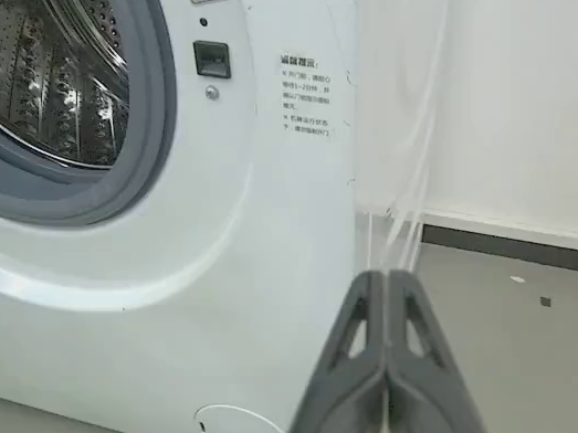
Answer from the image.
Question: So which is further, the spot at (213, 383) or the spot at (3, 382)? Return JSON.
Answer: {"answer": "spot at (3, 382)"}

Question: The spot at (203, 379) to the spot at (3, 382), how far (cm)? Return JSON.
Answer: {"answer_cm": 30.3}

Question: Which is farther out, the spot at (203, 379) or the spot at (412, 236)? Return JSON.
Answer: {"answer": "spot at (412, 236)"}

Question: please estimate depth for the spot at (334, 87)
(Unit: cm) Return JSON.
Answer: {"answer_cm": 32.2}

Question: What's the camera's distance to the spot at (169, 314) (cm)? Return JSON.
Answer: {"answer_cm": 49.4}

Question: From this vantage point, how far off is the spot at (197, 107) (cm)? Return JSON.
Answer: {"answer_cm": 39.0}

